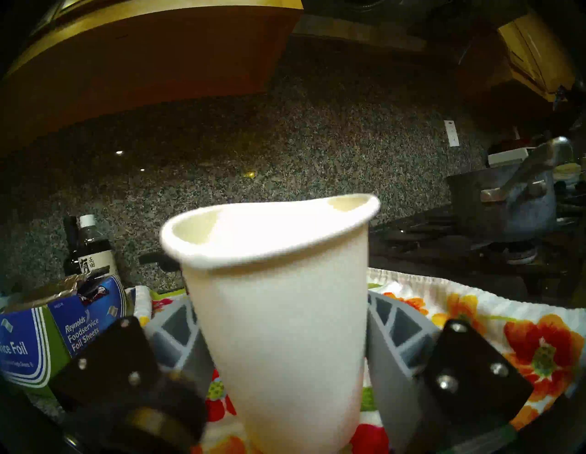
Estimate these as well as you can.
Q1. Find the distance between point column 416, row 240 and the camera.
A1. 385 millimeters.

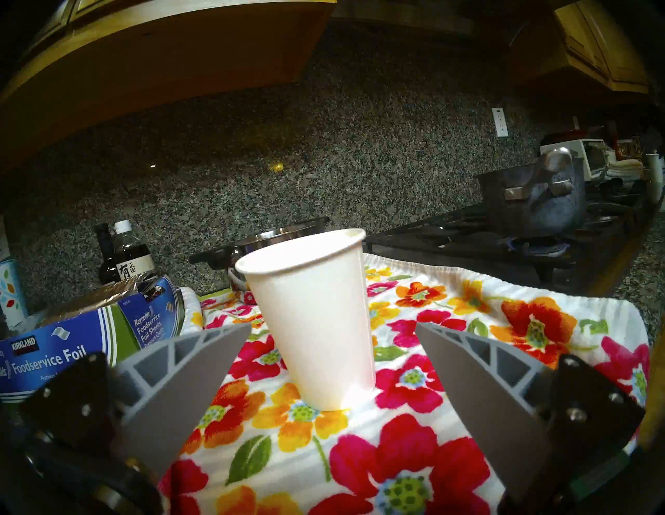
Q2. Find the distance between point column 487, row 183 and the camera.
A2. 346 millimeters.

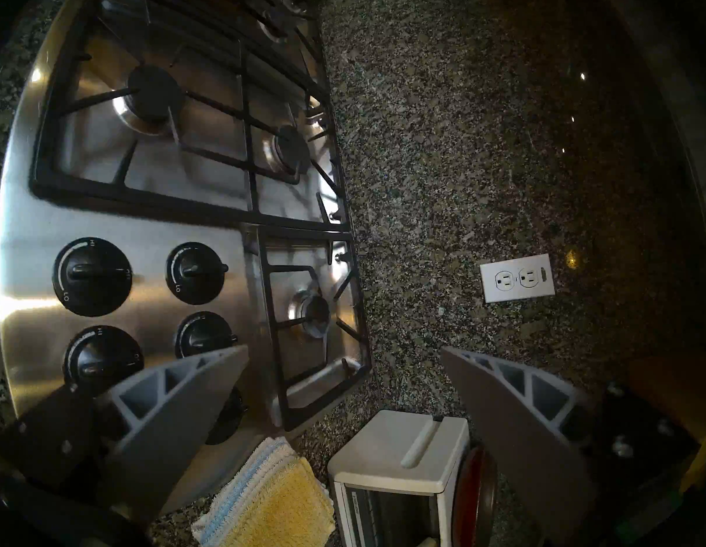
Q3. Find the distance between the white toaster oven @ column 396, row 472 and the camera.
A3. 376 millimeters.

